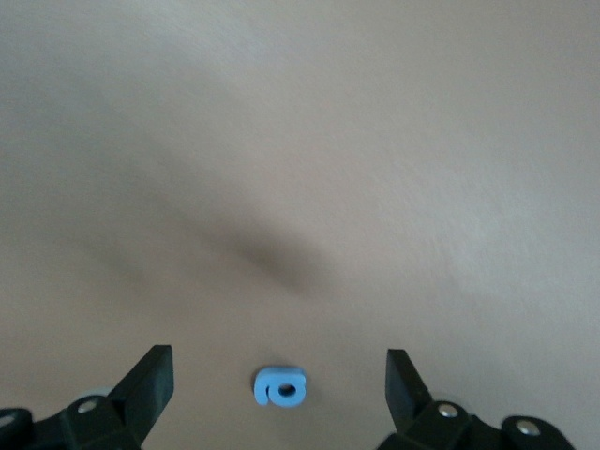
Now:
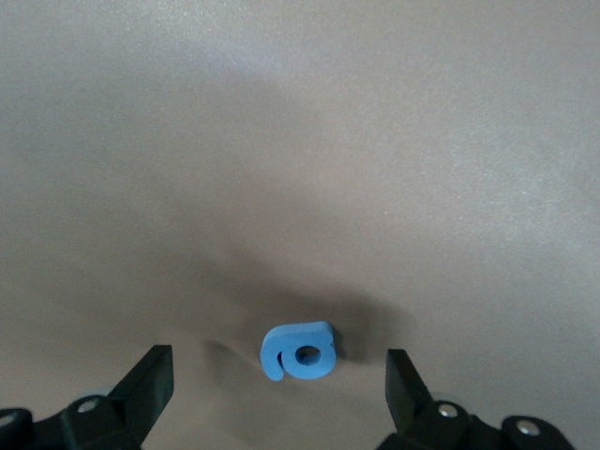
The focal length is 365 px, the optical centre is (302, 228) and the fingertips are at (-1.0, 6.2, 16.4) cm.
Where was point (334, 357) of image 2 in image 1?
[304, 394]
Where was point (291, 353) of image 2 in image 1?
[275, 388]
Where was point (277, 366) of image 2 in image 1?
[265, 395]
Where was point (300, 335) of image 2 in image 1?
[283, 376]
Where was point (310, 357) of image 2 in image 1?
[288, 392]
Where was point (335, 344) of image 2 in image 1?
[306, 385]
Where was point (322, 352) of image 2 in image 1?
[297, 389]
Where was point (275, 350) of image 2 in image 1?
[264, 383]
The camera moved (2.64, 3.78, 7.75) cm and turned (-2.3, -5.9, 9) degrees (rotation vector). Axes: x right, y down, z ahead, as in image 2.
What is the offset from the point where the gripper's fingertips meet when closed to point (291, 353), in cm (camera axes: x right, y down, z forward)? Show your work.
In image 1: (275, 388)
Lens distortion: small
With the camera's turn undone = (275, 388) rotated by (2.3, 5.9, -9) degrees = (336, 370)
Shift in x = 336 - 291 = 45 px
Pixels from centre = 336 - 302 = 34 px
Depth = (focal length * move right - pixels from centre * move ahead) / shift = (365 * 2.64 - 34 * 7.75) / 45 = (963.6 - 263.5) / 45 = 700.1 / 45 = 15.6 cm
Right of the camera = (x - centre x) * depth / focal length = (291 - 302) * 15.6 / 365 = -0.5 cm
Down from the camera = (y - centre y) * depth / focal length = (353 - 228) * 15.6 / 365 = 5.3 cm
From the fingertips = (right, down, depth) - fingertips = (-0.5, 5.3, 15.6) - (-1.0, 6.2, 16.4) = (0.5, -0.9, -0.8) cm
Between the fingers? yes
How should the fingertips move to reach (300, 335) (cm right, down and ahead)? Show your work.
In image 1: (283, 376)
Lens distortion: small
With the camera's turn undone = (283, 376) rotated by (2.3, 5.9, -9) degrees = (342, 358)
Shift in x = 342 - 300 = 42 px
Pixels from centre = 342 - 302 = 40 px
Depth = (focal length * move right - pixels from centre * move ahead) / shift = (365 * 2.64 - 40 * 7.75) / 42 = (963.6 - 310) / 42 = 653.6 / 42 = 15.6 cm
Right of the camera = (x - centre x) * depth / focal length = (300 - 302) * 15.6 / 365 = -0.1 cm
Down from the camera = (y - centre y) * depth / focal length = (335 - 228) * 15.6 / 365 = 4.6 cm
From the fingertips = (right, down, depth) - fingertips = (-0.1, 4.6, 15.6) - (-1.0, 6.2, 16.4) = (0.9, -1.6, -0.8) cm
Between the fingers? maybe
